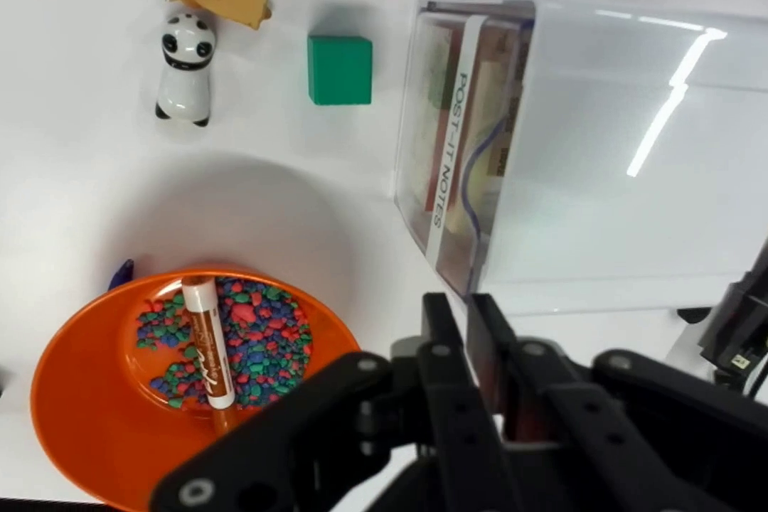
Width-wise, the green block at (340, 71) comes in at 3.3 centimeters.
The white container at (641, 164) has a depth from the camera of 19.3 centimeters.
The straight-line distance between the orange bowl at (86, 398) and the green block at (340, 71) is 23.7 centimeters.
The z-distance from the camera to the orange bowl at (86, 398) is 30.7 centimeters.
